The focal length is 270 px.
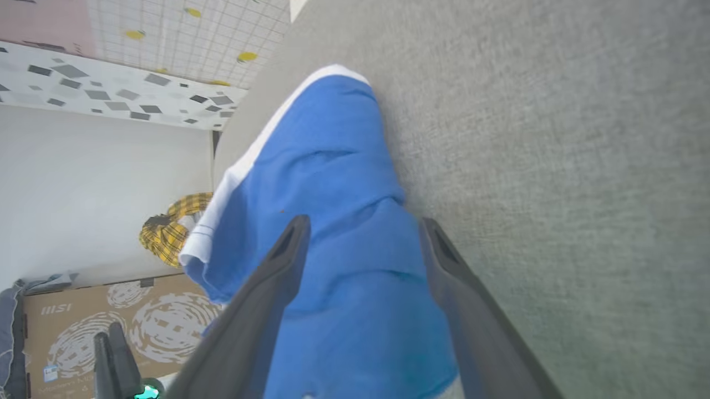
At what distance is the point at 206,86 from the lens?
1.150 metres

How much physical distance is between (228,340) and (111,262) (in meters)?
2.112

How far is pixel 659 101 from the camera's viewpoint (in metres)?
0.077

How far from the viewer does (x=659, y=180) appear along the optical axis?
78 mm

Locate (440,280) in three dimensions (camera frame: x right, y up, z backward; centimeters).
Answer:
(2.5, -2.4, -8.1)

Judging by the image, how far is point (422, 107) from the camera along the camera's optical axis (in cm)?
14.5

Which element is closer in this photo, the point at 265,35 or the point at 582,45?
the point at 582,45

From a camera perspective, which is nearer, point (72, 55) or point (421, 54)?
point (421, 54)

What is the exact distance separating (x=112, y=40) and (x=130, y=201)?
46.71 inches

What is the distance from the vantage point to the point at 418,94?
147mm

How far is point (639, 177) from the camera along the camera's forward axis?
0.081 meters

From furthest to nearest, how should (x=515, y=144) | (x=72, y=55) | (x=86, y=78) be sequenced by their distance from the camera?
(x=86, y=78) → (x=72, y=55) → (x=515, y=144)

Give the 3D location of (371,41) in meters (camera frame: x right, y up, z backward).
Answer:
(0.010, 0.102, -0.178)

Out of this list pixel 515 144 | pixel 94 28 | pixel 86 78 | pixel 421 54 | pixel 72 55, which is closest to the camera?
pixel 515 144

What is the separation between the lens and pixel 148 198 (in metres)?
1.735

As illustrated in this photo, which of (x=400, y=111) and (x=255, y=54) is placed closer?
(x=400, y=111)

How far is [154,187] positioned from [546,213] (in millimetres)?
2164

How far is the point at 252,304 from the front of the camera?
6.8 cm

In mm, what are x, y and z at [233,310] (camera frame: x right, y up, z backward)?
(-30, -27, -66)

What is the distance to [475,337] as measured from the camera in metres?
0.064

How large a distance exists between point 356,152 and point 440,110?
0.047 meters

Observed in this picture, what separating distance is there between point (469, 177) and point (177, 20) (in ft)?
3.385

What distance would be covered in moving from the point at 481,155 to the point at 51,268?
2.161 metres
